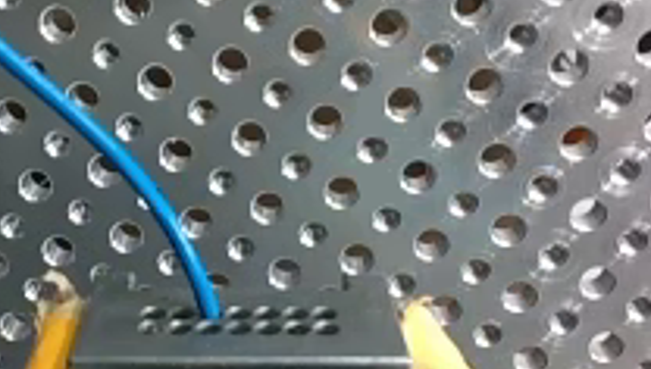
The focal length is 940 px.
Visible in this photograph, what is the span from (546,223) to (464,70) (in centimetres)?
4.7

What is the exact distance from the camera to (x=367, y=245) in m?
0.252

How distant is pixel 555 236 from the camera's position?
9.92 inches

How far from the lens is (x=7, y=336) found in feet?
0.855

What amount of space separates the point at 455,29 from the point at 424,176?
0.130 feet

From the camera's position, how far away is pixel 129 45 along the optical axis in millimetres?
232

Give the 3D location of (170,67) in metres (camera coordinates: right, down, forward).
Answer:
(-0.039, -0.029, 0.234)

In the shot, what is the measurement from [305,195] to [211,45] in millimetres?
46

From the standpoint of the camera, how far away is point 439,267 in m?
0.254

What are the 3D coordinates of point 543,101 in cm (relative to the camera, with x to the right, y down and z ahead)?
(5.3, -2.0, 23.9)

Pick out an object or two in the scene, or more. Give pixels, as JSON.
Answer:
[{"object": "grey connector", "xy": [239, 361]}]

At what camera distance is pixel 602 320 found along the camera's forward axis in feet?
0.855

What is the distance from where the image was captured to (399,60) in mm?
235

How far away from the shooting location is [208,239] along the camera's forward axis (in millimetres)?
250

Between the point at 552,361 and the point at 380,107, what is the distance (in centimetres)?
8.7
